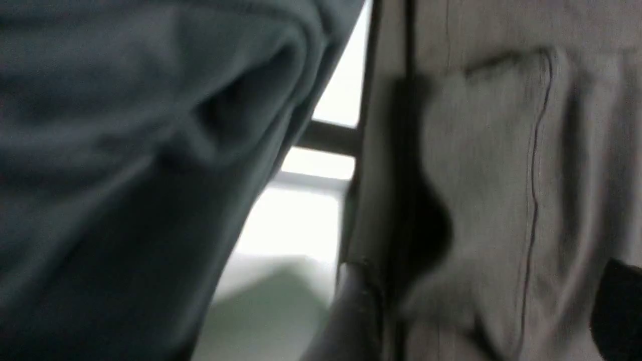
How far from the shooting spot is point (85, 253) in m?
0.089

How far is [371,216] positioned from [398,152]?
0.82 inches

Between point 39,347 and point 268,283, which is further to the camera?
point 268,283

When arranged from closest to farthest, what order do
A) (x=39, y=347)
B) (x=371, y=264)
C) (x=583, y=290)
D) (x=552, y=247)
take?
(x=39, y=347)
(x=583, y=290)
(x=371, y=264)
(x=552, y=247)

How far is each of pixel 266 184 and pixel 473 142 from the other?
0.075 m

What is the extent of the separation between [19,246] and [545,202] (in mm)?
160

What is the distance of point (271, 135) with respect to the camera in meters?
0.104

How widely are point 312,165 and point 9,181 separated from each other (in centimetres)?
6.9

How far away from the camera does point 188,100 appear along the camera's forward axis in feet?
0.297

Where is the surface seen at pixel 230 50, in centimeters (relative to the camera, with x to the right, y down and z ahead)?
(-1.9, -2.8, 9.2)

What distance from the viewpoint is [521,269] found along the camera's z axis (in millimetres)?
159

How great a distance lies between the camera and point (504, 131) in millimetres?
156

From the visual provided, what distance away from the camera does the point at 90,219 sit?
8.9cm

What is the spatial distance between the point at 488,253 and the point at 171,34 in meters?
0.118

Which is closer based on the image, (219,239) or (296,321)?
(219,239)

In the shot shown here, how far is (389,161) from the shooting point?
135 mm

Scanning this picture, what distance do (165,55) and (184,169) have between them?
23 mm

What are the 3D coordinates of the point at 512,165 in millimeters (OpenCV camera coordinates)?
(66, -7, 158)

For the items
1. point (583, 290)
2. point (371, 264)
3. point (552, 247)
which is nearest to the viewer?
point (583, 290)

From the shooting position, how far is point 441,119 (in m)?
0.143

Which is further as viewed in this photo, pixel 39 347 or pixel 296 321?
pixel 296 321

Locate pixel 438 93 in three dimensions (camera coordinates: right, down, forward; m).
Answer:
(0.036, -0.029, 0.143)

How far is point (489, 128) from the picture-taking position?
0.153 meters
